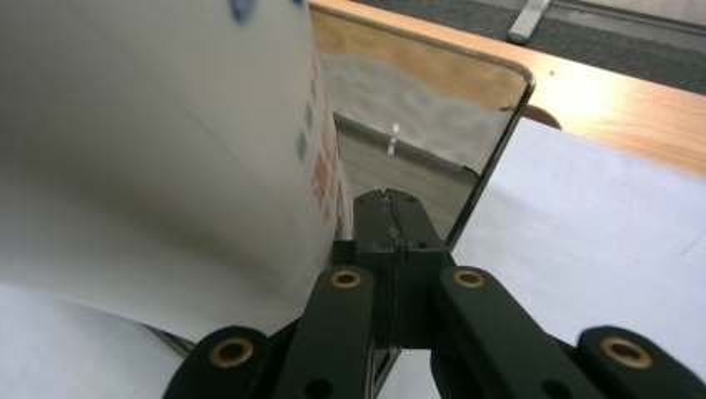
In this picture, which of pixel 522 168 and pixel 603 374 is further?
pixel 522 168

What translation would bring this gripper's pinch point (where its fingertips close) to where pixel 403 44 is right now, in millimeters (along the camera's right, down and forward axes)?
(15, -79, 57)

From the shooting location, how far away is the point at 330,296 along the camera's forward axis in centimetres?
6.6

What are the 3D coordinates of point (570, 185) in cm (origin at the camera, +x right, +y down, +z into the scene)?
(12.2, -0.8, 20.2)

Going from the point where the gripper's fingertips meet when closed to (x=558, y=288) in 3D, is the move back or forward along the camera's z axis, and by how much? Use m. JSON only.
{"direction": "forward", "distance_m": 0.062}

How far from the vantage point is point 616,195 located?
7.74 inches

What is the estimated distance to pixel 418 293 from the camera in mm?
80

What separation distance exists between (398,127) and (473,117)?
1.96 inches

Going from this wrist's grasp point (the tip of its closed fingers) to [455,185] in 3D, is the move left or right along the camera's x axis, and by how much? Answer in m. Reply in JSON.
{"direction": "right", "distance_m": 0.050}

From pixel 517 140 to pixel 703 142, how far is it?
0.420ft

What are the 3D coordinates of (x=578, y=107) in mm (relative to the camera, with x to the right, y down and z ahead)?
(161, -65, 256)

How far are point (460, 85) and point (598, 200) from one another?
0.338 ft

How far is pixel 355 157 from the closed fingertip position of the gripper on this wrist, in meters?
0.12

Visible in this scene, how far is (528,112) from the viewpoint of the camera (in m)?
0.26

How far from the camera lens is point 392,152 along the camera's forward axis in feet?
0.73

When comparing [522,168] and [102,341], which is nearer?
[102,341]

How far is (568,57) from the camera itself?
1.15m

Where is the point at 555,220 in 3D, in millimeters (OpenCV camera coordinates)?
(108, 11, 192)

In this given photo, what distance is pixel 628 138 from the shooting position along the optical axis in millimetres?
239

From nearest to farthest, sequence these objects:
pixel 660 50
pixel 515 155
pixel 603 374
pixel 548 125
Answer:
pixel 603 374
pixel 515 155
pixel 548 125
pixel 660 50

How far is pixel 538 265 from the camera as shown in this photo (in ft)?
0.59

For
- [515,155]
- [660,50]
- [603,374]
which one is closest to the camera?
[603,374]

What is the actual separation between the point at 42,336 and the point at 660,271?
1.012 ft

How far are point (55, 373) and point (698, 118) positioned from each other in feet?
1.34

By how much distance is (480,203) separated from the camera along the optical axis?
201 mm

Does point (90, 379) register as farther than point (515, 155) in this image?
No
